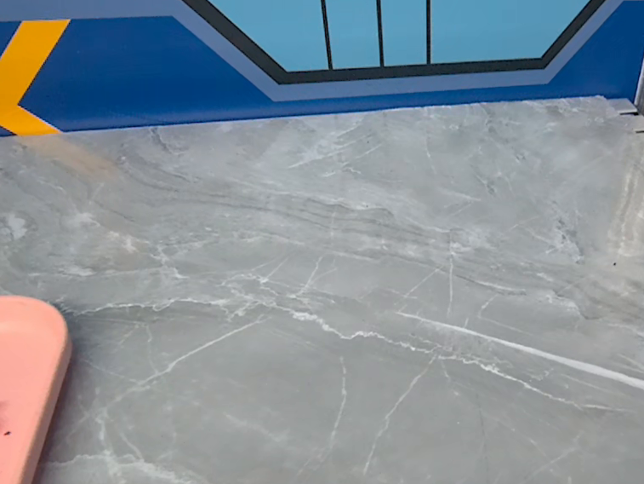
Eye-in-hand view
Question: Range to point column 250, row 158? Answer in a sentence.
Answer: The depth is 39.4 cm.

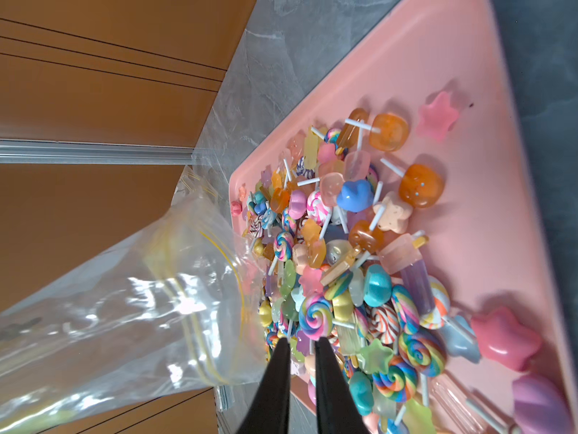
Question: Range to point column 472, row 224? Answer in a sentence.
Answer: The depth is 11.6 cm.

